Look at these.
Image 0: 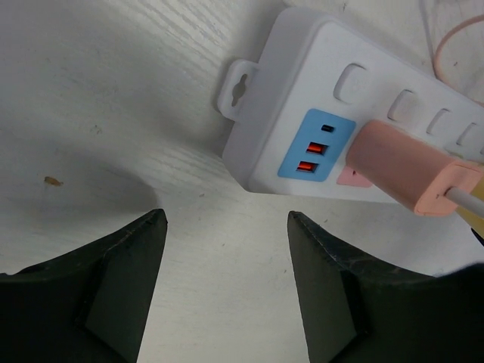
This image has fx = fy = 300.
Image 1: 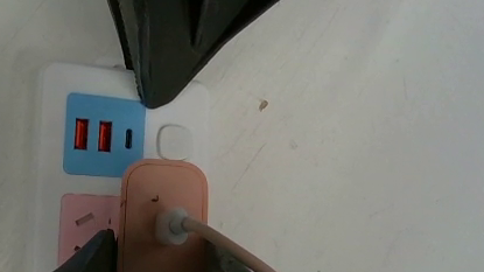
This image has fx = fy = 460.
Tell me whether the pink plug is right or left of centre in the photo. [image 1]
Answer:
left
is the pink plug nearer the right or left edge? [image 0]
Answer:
right
